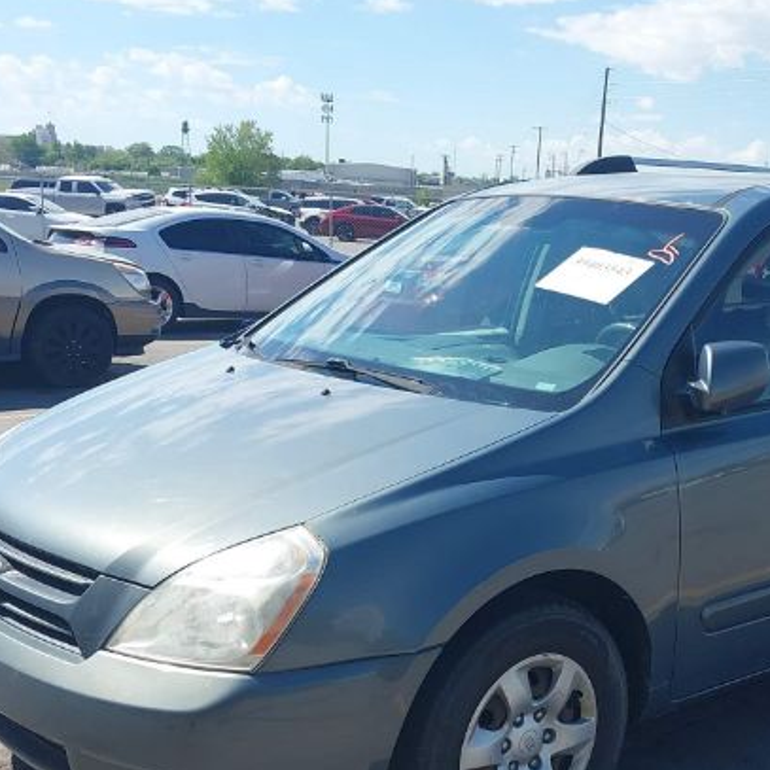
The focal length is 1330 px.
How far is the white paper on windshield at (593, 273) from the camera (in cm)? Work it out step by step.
Edge pixels: (535, 285), (652, 261)
Physical size: about 37.3 cm
Size in the image = sqrt((652 - 535)^2 + (285 - 261)^2) = 119 px
Distance from the camera = focal length * physical size / size in the image = 1330 * 37.3 / 119 = 416.9 cm
